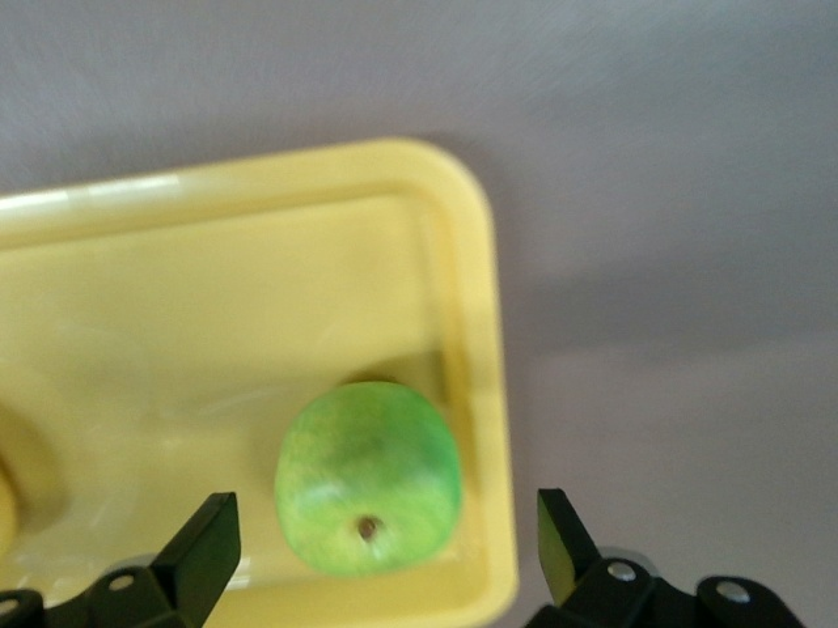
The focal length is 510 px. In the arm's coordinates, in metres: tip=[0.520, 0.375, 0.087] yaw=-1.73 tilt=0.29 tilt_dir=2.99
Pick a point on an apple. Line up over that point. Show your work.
Apple: at (369, 478)
Where the gripper would land: (395, 394)
Gap right in the image ≈ -0.010 m
Gap up in the image ≈ -0.016 m
Image right, in the arm's axes = (cos(yaw), sin(yaw)) = (cos(-1.73), sin(-1.73)) = (-0.159, -0.987)
Image up, in the arm's axes = (-sin(yaw), cos(yaw)) = (0.987, -0.159)
Move = gap right * image right + gap up * image up = -0.010 * (-0.159, -0.987) + (-0.016) * (0.987, -0.159) = (-0.014, 0.012) m
New position = tip + move = (0.520, 0.375) + (-0.014, 0.012) = (0.506, 0.387) m
Distance to move = sqrt((-0.014)^2 + 0.012^2) = 0.018 m
Lined up to begin with (within 0.02 m)? 0.018 < 0.02, so yes
